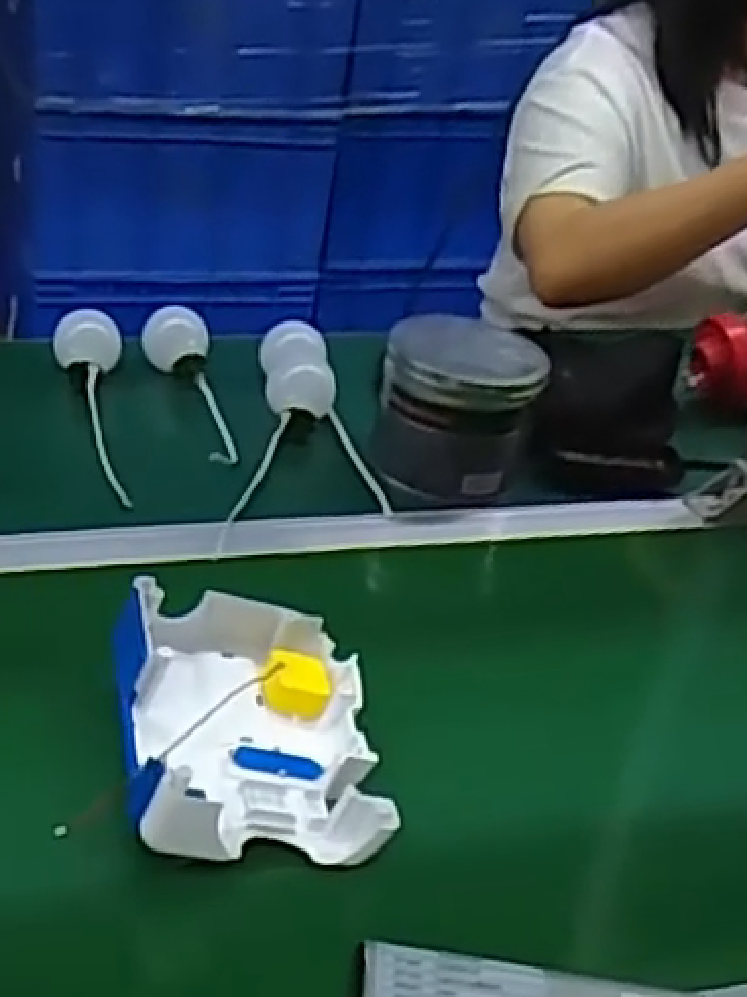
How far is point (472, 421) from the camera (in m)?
0.935
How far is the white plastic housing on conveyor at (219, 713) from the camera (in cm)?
71.3
